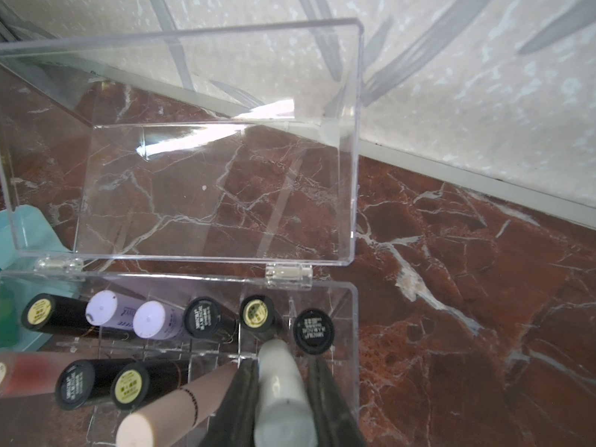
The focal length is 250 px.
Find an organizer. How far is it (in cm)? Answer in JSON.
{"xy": [176, 144], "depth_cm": 28.8}
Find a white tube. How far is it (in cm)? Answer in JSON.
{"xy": [111, 308], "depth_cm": 13.3}
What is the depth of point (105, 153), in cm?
29.2
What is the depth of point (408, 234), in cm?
22.0
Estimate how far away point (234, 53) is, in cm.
28.0
